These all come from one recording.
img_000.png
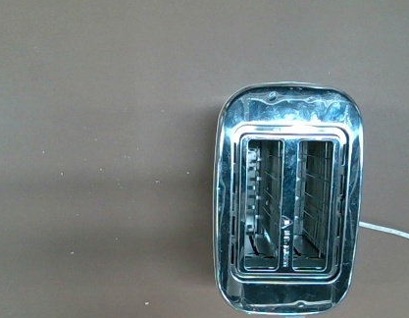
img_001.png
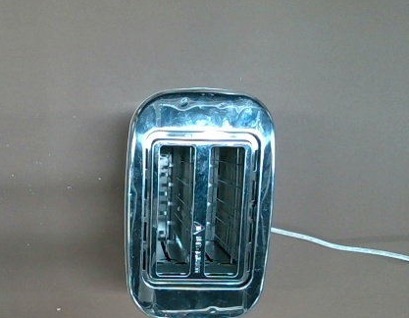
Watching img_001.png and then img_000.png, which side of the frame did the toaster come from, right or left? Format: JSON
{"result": "left"}

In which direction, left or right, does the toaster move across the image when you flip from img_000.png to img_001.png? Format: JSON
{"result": "left"}

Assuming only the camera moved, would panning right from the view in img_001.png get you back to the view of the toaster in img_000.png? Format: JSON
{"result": "no"}

